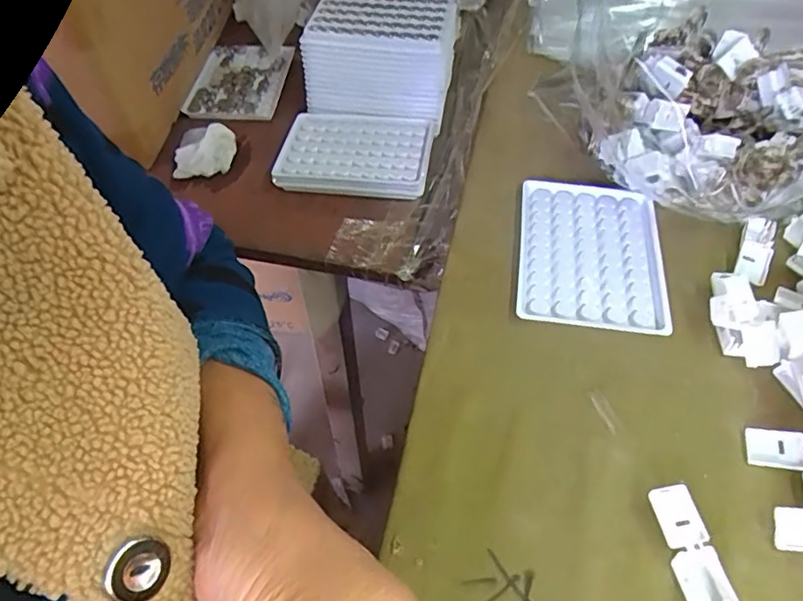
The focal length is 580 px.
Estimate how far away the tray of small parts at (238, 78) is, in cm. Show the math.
Edges: (181, 111), (294, 47)
Actual span ~ 13.5 cm
Span in the image = sqrt((294 - 181)**2 + (111 - 47)**2) = 130 px
Distance from the camera = focal length * actual span / span in the image = 580 * 13.5 / 130 = 60.2 cm
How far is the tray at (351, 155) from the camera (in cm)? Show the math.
Edges: (278, 152), (428, 164)
Actual span ~ 13.3 cm
Span in the image = sqrt((428 - 278)**2 + (164 - 152)**2) = 150 px
Distance from the camera = focal length * actual span / span in the image = 580 * 13.3 / 150 = 51.4 cm
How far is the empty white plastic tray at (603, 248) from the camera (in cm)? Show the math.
Edges: (518, 261), (663, 262)
Actual span ~ 9.9 cm
Span in the image = sqrt((663 - 518)**2 + (262 - 261)**2) = 145 px
Distance from the camera = focal length * actual span / span in the image = 580 * 9.9 / 145 = 39.6 cm
